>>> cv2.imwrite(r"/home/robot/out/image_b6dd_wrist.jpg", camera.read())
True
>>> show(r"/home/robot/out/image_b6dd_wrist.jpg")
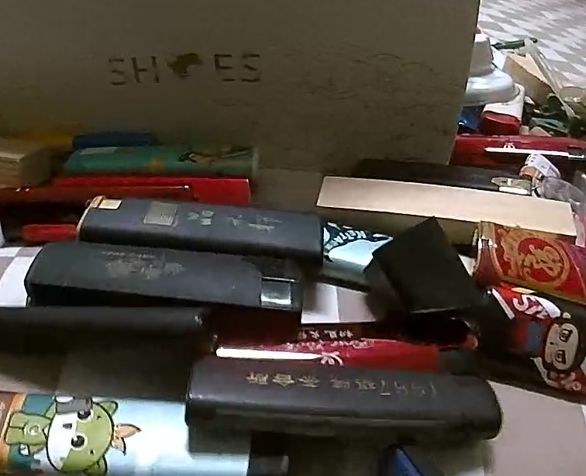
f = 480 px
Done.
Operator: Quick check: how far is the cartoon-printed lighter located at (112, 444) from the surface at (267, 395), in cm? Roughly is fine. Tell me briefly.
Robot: Close to 4 cm.
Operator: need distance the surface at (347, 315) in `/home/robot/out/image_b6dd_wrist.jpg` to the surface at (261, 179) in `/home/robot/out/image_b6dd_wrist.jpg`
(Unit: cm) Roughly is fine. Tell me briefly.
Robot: About 8 cm, straight-line.
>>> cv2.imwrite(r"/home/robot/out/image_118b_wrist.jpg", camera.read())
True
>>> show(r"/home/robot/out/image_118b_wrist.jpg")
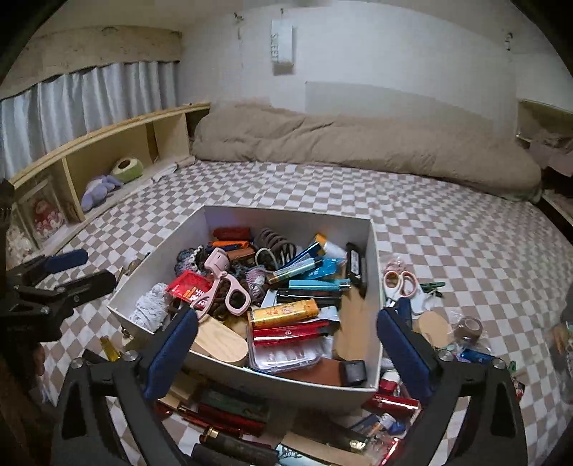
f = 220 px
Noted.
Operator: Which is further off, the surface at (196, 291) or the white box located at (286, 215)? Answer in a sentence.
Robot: That would be the white box located at (286, 215).
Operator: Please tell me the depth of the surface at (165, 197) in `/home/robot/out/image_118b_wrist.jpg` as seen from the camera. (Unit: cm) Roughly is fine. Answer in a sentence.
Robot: It's roughly 68 cm from the lens.
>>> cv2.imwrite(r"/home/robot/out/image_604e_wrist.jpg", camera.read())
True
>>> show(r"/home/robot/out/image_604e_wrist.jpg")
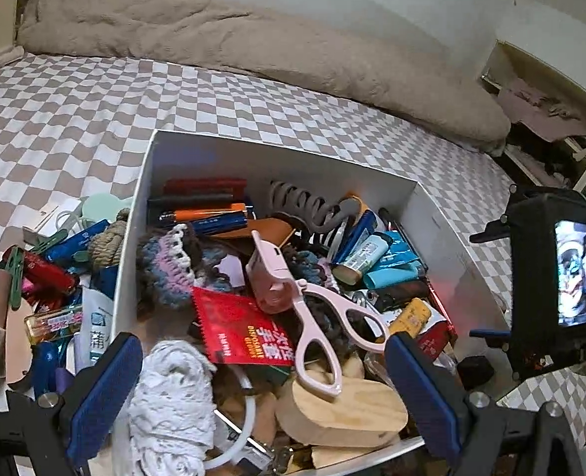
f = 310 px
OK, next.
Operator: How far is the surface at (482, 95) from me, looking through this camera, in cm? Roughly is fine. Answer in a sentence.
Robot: It's roughly 110 cm from the lens.
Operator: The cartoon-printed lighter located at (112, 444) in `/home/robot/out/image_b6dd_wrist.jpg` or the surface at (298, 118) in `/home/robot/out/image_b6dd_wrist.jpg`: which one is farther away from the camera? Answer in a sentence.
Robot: It would be the surface at (298, 118) in `/home/robot/out/image_b6dd_wrist.jpg`.
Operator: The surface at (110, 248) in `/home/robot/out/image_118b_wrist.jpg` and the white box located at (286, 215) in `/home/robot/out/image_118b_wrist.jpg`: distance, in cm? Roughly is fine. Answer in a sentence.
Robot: They're about 48 cm apart.
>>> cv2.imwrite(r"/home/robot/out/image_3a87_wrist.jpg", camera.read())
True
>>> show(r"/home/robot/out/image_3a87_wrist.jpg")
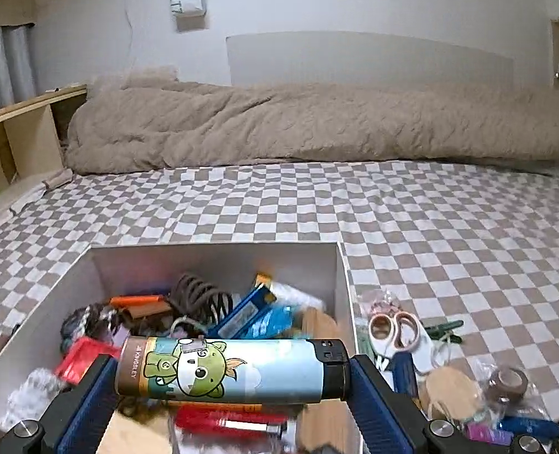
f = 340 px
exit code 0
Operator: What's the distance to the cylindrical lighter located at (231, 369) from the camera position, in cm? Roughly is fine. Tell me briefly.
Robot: Roughly 10 cm from the viewpoint.
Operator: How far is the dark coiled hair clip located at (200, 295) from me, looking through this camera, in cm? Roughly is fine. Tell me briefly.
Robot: Roughly 33 cm.
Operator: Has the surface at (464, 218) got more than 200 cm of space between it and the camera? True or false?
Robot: False.
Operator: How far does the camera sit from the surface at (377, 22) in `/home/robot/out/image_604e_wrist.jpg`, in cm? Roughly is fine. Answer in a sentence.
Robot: I'd say 102 cm.
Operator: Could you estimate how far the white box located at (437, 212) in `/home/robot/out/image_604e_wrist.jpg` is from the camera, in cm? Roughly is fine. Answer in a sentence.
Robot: It's roughly 32 cm from the lens.
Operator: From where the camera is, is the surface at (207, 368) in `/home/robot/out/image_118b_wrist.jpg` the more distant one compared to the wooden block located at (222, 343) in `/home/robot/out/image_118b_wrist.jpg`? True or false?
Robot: False.
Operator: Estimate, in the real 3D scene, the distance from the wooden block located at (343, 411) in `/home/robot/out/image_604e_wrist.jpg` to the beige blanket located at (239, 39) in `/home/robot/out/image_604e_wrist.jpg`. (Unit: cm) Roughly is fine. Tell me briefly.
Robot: About 92 cm apart.
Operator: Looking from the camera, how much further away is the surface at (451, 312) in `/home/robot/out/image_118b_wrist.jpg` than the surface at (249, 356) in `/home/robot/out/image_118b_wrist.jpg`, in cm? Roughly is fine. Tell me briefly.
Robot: Approximately 9 cm.
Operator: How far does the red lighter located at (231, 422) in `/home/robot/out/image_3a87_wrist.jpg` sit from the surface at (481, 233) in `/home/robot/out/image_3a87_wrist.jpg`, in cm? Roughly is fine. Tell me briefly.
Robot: About 59 cm, straight-line.
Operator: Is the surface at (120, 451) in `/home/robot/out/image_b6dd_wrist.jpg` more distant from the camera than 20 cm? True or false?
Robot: False.
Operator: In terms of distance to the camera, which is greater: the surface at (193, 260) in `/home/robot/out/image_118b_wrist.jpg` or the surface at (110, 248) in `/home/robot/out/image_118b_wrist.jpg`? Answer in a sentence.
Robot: The surface at (110, 248) in `/home/robot/out/image_118b_wrist.jpg`, it's more distant.
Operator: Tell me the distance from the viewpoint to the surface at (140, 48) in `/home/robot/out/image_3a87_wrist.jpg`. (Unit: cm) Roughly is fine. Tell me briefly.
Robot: 114 cm from the camera.
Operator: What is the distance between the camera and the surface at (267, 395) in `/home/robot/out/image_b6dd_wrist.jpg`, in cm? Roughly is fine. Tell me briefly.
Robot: About 10 cm from the camera.
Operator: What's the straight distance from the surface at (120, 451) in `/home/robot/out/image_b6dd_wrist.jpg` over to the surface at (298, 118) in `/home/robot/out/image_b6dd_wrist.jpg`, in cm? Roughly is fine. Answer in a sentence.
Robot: I'd say 15 cm.
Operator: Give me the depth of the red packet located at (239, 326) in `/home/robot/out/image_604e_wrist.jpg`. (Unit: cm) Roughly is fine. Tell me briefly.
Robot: Approximately 18 cm.
